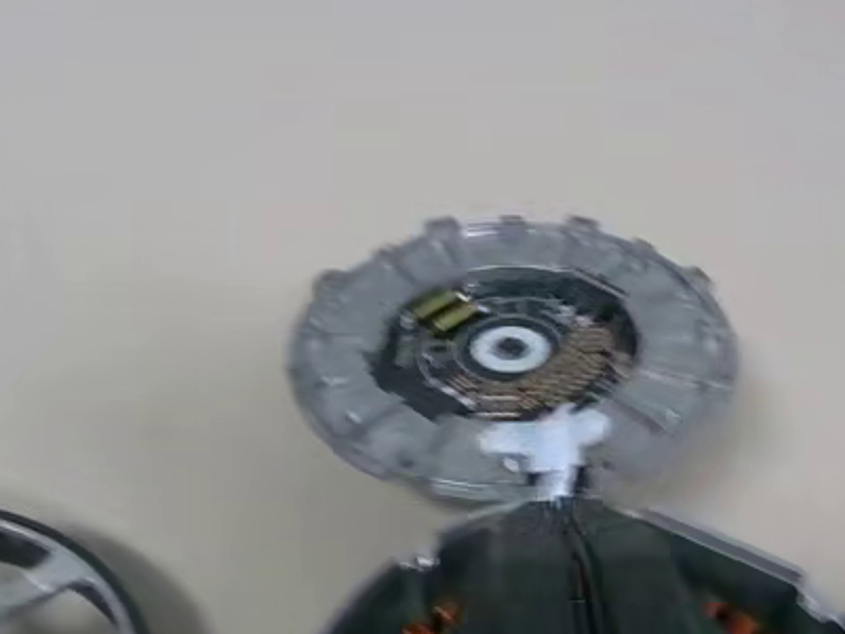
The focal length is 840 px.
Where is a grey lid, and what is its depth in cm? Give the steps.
Position in the image: (475, 327)
Edge pixels: (289, 359), (736, 359)
Size in the image = 736 − 289 = 447 px
Actual size ≈ 8.9 cm
Depth = focal length × actual size / size in the image = 840 × 8.9 / 447 = 16.7 cm
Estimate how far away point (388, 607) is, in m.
0.13
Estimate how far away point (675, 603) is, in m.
0.07
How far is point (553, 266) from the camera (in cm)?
19.4
